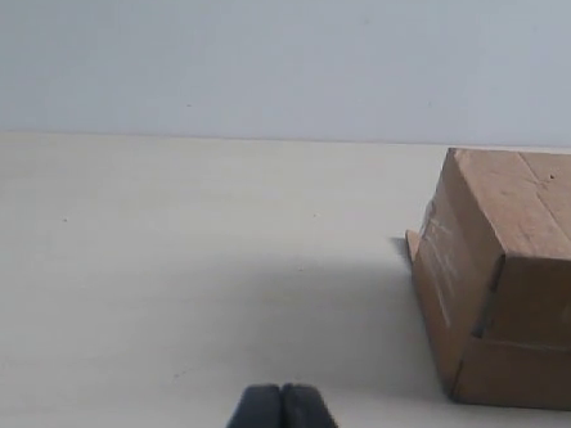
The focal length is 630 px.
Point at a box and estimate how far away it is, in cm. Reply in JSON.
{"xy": [566, 305], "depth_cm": 32.7}
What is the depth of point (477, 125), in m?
0.688
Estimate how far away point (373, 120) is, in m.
0.675
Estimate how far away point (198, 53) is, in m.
0.620
